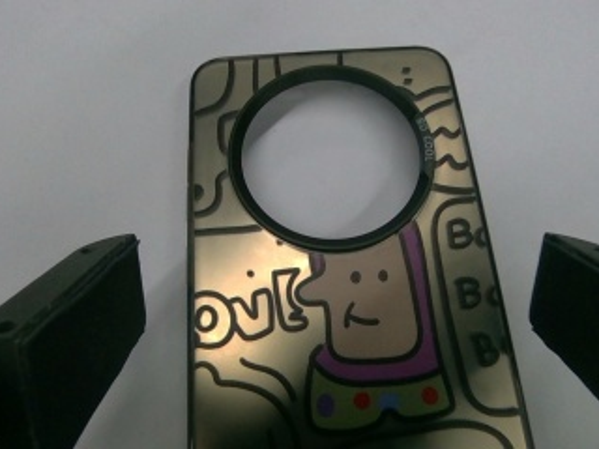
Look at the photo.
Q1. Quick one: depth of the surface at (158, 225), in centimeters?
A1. ~11.8 cm

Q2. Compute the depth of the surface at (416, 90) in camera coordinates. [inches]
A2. ~4.7 in

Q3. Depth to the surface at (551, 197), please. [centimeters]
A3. ~12.1 cm

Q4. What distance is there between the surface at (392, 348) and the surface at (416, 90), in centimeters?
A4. ~7.4 cm

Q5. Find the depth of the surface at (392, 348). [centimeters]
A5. ~9.8 cm

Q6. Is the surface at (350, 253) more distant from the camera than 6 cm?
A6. yes

